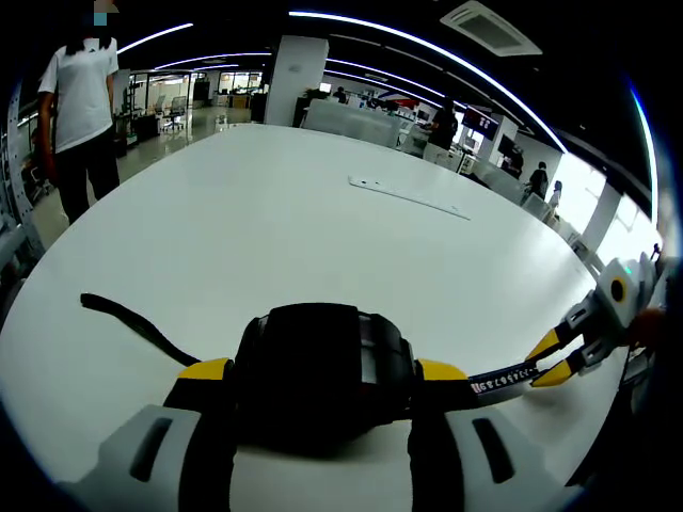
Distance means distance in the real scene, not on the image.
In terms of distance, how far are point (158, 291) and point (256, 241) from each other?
118 mm

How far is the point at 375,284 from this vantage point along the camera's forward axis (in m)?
0.224

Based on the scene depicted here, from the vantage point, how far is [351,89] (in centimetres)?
471.4

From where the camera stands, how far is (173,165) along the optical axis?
14.01 inches

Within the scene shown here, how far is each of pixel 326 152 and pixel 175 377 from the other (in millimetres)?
622

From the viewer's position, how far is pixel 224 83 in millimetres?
4139

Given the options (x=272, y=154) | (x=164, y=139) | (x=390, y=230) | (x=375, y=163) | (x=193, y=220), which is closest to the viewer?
(x=193, y=220)

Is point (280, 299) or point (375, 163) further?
point (375, 163)

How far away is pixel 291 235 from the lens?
0.256 m

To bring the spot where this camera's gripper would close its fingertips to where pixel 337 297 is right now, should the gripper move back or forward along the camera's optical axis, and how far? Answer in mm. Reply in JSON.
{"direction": "forward", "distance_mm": 85}

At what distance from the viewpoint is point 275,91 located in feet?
13.166

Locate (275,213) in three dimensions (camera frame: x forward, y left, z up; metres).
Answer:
(0.285, 0.075, 0.059)

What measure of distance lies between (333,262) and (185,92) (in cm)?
611.4

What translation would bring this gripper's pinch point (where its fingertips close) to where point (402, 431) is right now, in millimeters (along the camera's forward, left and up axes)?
(1, -45, -61)

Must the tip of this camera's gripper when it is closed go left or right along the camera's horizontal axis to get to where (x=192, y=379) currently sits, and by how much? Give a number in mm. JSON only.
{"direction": "left", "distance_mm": 64}

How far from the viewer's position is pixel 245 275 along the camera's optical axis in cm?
19.5

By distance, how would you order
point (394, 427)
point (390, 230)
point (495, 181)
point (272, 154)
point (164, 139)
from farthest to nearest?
1. point (164, 139)
2. point (495, 181)
3. point (272, 154)
4. point (390, 230)
5. point (394, 427)

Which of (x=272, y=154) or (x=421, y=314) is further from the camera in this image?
(x=272, y=154)

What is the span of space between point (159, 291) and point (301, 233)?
6.68 inches

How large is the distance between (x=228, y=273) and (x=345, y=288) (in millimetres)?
110

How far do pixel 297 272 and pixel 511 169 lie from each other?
366.4cm

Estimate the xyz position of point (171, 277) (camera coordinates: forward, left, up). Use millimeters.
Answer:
(169, 150, -18)

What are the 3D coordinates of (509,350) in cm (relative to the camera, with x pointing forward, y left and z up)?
(18.4, -20.3, -10.6)

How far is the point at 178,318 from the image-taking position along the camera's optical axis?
144 millimetres

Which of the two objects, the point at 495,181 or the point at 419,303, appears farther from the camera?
the point at 495,181

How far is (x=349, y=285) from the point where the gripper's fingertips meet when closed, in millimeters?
106

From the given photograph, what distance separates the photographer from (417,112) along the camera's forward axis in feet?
15.668
